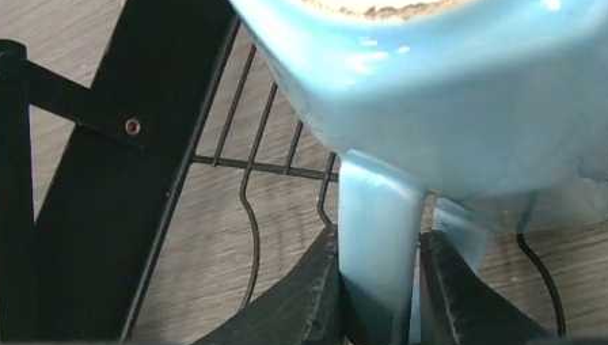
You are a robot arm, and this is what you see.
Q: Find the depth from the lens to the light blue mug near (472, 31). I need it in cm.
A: approx. 7.1cm
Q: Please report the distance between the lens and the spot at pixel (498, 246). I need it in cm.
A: approx. 18.5cm
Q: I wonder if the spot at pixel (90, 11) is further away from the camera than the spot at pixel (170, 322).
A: yes
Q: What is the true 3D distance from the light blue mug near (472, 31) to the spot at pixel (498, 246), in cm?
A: approx. 12.8cm
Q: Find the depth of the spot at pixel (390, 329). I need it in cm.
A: approx. 11.4cm
